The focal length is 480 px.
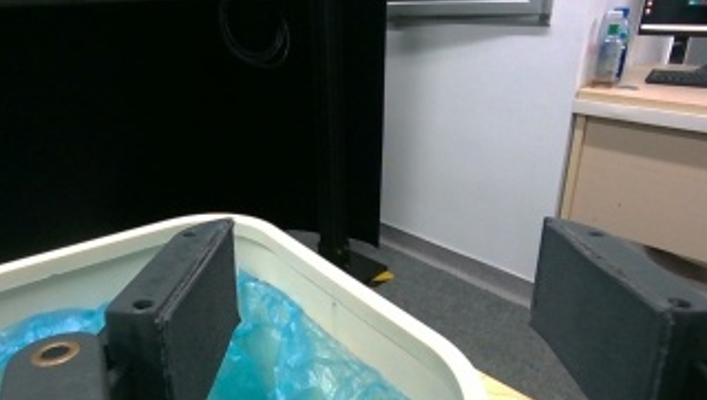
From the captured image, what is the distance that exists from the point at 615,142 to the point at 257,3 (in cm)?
112.5

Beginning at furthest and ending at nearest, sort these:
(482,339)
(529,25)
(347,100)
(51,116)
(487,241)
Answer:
(487,241) → (347,100) → (482,339) → (529,25) → (51,116)

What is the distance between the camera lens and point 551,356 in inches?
55.62

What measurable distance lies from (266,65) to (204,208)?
51.1cm

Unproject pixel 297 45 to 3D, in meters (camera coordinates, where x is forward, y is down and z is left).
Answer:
(1.602, -0.510, 0.187)

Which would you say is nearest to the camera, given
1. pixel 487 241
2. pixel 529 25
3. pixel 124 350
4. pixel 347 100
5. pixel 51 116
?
pixel 124 350

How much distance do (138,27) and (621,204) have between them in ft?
4.656

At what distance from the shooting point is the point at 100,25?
118.8 centimetres

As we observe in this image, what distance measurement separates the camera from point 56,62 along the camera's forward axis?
1.142 m

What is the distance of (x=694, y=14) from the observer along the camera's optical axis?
4.745ft

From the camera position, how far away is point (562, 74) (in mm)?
1368

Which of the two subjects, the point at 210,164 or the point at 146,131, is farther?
the point at 210,164

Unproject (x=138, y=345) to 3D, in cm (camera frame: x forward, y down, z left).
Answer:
(6.8, 2.1, 3.1)

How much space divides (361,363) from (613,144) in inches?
55.00

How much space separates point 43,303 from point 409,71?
5.436 ft

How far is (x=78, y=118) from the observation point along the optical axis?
47.67 inches

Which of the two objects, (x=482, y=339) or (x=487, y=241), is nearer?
(x=482, y=339)

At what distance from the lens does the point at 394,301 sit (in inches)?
66.42

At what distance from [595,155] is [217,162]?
1147mm

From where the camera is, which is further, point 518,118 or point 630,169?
point 518,118

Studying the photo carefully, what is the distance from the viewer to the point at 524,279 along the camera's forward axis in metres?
1.660

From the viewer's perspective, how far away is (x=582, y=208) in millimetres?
1477

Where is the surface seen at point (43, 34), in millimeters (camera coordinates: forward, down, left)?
(1107, -384, 720)
